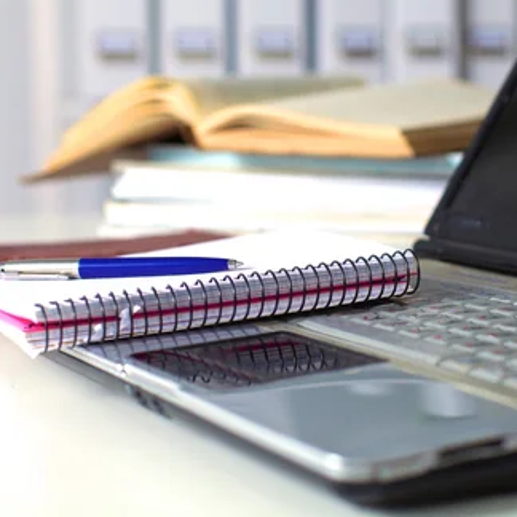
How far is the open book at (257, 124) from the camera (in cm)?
103.4
